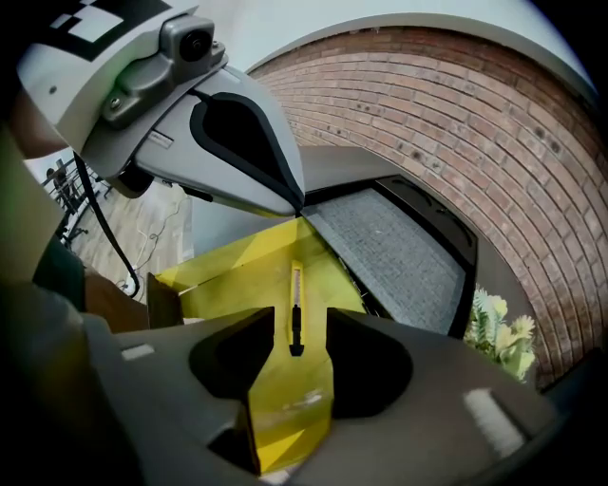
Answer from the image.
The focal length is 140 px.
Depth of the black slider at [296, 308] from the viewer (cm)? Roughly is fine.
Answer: 14 centimetres
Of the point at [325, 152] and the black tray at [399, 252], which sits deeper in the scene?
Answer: the point at [325, 152]
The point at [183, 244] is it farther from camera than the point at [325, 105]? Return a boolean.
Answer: true
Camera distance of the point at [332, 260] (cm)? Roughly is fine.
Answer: 19 centimetres
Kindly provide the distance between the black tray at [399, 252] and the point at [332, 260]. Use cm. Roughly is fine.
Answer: 9 centimetres
